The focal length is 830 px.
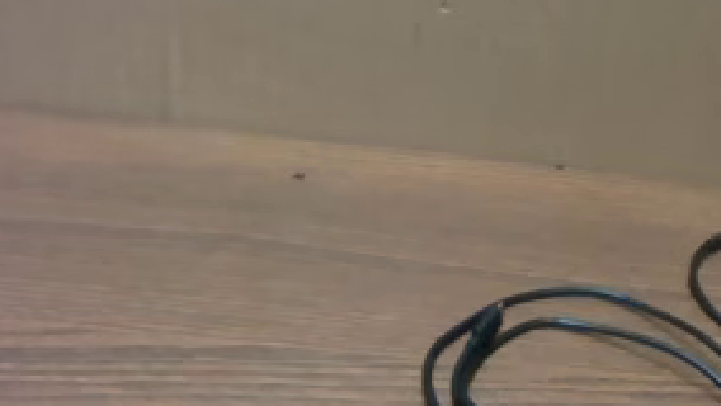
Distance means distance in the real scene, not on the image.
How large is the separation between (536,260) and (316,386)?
178 mm

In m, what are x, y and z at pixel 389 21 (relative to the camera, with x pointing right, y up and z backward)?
(0.023, 0.131, -0.600)

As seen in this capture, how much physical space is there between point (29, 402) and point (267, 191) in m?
0.224

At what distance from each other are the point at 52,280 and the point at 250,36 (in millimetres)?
239

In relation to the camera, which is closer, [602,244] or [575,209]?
[602,244]

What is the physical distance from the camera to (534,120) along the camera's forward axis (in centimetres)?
61.7

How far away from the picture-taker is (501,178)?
1.992 feet

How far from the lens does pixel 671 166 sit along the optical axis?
0.620 meters

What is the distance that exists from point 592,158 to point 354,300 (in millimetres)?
263

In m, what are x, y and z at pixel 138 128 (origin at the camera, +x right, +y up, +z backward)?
(-0.159, 0.055, -0.640)

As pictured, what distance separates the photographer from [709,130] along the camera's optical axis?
1.980 feet

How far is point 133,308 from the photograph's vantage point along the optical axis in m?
0.442

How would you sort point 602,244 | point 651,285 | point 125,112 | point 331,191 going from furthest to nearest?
1. point 125,112
2. point 331,191
3. point 602,244
4. point 651,285

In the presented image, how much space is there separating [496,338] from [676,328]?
0.356ft

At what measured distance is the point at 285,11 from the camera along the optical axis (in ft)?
1.989

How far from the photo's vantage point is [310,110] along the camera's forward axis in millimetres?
637

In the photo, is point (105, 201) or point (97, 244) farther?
point (105, 201)

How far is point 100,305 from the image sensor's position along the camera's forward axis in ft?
1.453

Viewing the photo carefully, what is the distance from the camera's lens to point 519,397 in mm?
391

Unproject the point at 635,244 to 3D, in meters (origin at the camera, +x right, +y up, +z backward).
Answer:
(0.185, -0.028, -0.531)

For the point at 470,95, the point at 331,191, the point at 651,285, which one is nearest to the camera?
the point at 651,285

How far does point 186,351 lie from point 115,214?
0.477 ft
